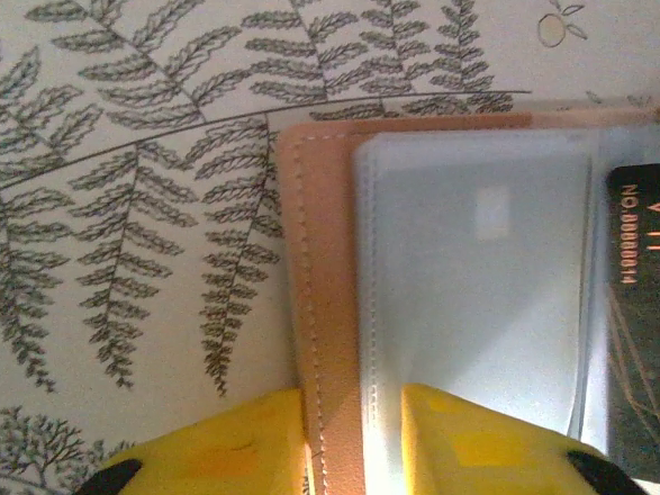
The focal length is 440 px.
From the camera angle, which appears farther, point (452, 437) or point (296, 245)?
point (296, 245)

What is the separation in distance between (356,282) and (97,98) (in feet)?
0.194

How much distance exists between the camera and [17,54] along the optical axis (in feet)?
0.238

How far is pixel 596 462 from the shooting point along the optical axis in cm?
5.9

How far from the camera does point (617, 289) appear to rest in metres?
0.109

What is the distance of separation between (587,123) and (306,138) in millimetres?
72

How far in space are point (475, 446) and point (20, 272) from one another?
8.2 centimetres

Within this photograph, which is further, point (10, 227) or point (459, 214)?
point (459, 214)

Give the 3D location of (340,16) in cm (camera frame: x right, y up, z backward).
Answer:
(0.2, 4.7, -8.9)

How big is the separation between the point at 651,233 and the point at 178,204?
0.353 ft

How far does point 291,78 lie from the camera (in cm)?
8.7

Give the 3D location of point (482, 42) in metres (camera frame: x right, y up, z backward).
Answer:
(0.035, 0.048, -0.100)

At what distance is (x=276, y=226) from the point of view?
9.0cm

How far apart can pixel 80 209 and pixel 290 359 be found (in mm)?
50

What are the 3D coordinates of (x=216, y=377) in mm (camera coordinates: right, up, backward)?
(-23, -26, -90)

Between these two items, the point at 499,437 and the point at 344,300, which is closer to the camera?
the point at 499,437

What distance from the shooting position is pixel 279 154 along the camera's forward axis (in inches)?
3.43

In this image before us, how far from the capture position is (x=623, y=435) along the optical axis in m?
0.113

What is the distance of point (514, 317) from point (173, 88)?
0.091 meters

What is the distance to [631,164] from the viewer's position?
10.8 cm

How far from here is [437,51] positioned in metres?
0.096
